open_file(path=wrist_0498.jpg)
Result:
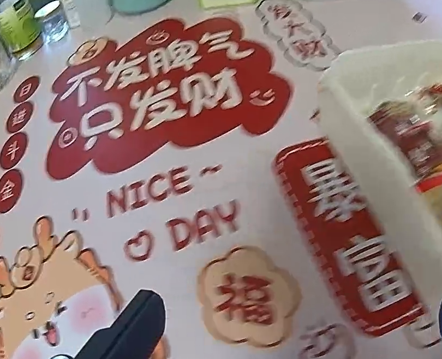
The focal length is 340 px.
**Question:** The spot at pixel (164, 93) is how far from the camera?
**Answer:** 410 millimetres

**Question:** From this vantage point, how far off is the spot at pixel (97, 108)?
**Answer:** 412 millimetres

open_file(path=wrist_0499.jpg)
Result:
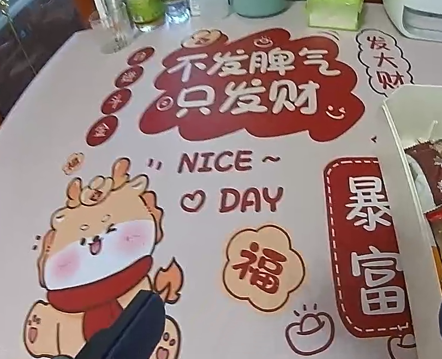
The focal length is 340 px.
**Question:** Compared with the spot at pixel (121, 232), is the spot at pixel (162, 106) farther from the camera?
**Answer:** Yep

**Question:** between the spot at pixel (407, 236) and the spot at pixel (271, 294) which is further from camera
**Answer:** The spot at pixel (271, 294)

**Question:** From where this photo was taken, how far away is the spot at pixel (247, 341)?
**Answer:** 271 millimetres

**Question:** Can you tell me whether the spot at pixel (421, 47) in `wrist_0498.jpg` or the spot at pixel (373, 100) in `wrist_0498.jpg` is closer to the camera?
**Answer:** The spot at pixel (421, 47) in `wrist_0498.jpg`

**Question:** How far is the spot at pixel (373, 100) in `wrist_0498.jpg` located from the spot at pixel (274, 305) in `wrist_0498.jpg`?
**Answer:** 252 millimetres

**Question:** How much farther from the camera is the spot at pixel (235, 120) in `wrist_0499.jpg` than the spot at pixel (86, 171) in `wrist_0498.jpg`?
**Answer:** 80 millimetres

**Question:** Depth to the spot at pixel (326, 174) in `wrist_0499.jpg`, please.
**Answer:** 359 millimetres

